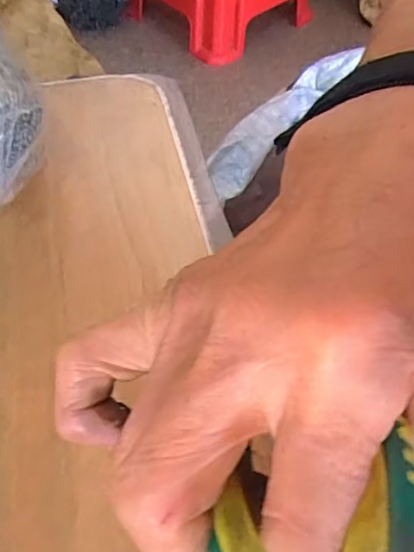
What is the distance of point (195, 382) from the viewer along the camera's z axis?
0.125 metres

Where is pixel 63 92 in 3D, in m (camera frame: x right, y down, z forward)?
(-0.097, -0.125, 0.369)

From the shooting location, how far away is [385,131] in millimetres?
168

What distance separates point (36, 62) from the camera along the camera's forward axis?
1.349ft

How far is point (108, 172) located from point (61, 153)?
32 millimetres

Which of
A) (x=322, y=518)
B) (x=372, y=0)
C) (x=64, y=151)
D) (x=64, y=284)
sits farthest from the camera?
(x=372, y=0)

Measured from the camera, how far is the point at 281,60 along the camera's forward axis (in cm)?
153.1

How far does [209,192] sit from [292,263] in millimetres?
193

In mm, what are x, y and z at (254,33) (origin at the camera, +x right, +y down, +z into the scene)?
(131, -671, 1515)

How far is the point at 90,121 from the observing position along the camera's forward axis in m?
0.350

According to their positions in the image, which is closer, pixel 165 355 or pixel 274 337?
pixel 274 337

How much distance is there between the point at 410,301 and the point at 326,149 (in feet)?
0.237

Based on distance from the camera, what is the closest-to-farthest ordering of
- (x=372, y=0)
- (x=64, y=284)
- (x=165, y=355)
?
1. (x=165, y=355)
2. (x=64, y=284)
3. (x=372, y=0)

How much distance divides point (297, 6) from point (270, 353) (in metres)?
1.675

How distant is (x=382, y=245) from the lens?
132 millimetres

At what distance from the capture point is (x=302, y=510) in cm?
11.4

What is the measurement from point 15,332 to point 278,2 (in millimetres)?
1496

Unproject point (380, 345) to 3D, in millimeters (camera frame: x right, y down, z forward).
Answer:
(35, 14, 113)

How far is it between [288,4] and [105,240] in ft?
4.823

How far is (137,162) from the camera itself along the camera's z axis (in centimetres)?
32.9

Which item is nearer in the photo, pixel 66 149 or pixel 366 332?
pixel 366 332

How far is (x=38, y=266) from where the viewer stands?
28.0 cm
